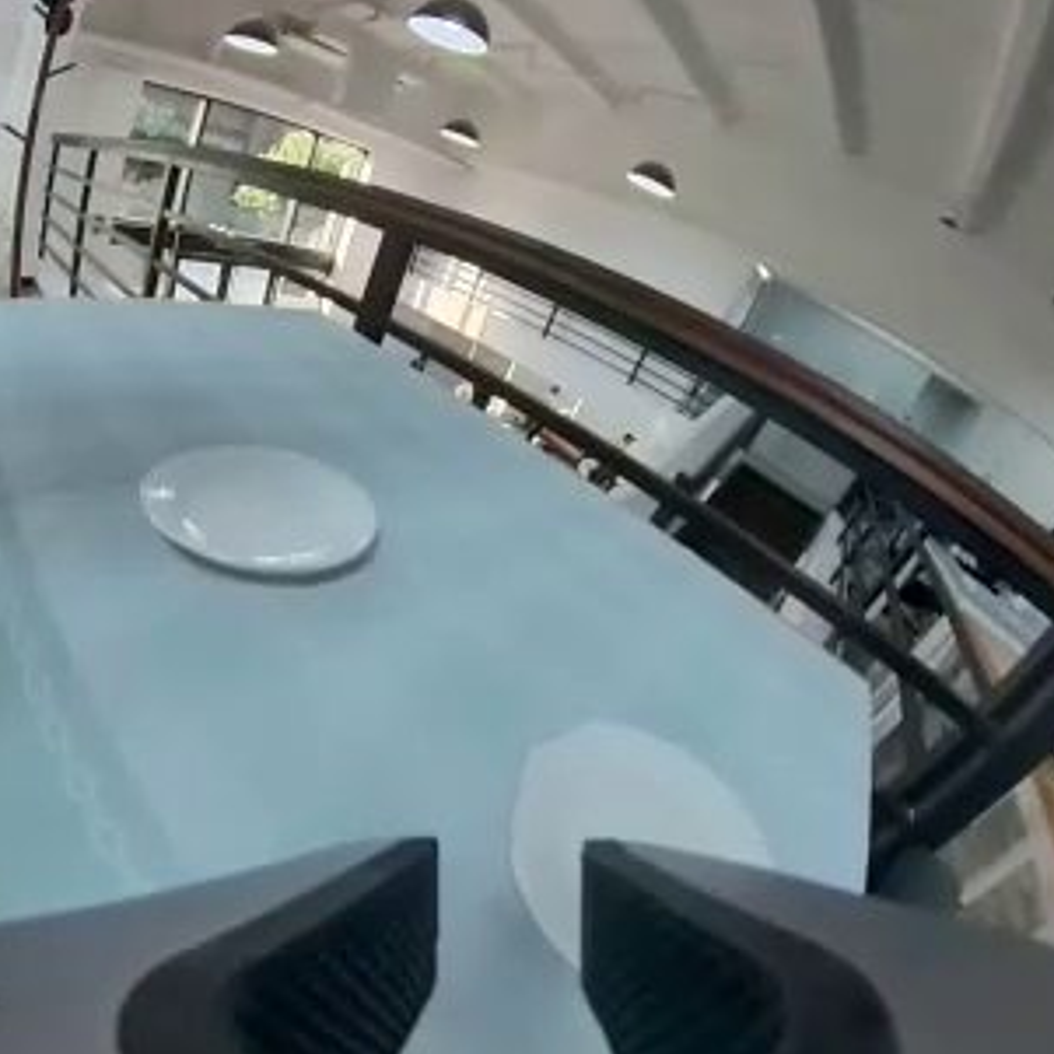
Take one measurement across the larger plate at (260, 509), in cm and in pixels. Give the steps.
Physical size: about 16.0 cm
Edge pixels: (145, 512), (376, 512)
Apparent size = 376 - 145 = 231 px
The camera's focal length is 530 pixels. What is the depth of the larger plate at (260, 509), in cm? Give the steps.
Depth = focal length * physical size / apparent size = 530 * 16.0 / 231 = 36.7 cm
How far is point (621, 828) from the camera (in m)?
0.256
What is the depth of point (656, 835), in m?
0.259
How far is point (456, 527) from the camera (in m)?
0.442
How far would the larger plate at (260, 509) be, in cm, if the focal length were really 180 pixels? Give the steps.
Depth = focal length * physical size / apparent size = 180 * 16.0 / 231 = 12.5 cm
